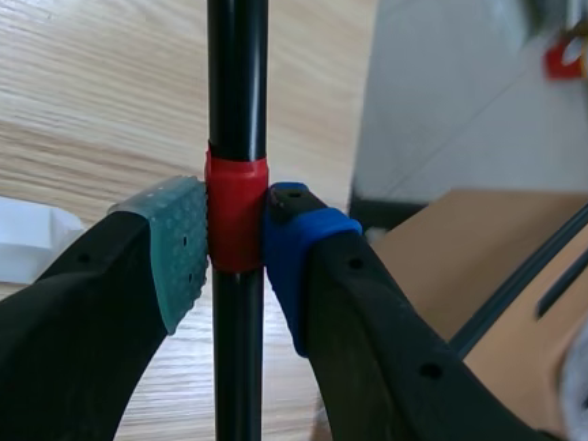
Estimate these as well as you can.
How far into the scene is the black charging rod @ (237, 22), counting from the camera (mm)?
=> 102 mm.
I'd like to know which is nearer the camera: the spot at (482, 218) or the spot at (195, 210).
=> The spot at (195, 210).
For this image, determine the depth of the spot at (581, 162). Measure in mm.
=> 2196 mm.
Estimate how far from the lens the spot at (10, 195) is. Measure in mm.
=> 265 mm.
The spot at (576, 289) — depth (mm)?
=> 635 mm.
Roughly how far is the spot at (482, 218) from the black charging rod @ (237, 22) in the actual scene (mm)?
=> 811 mm.
